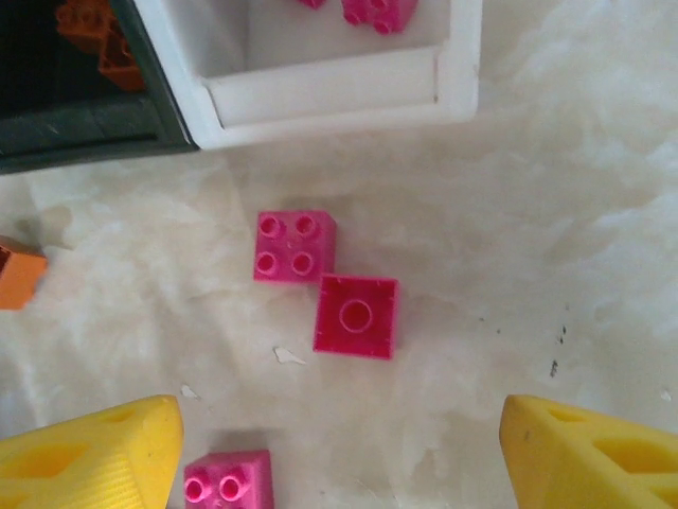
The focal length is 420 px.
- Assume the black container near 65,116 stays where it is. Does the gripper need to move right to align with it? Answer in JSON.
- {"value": false}
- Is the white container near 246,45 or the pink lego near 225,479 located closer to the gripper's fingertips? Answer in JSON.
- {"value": "pink lego"}
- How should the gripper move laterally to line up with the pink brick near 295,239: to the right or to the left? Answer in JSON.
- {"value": "left"}
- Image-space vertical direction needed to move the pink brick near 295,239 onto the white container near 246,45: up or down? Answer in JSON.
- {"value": "up"}
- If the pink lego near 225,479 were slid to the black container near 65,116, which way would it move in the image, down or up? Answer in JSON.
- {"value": "up"}
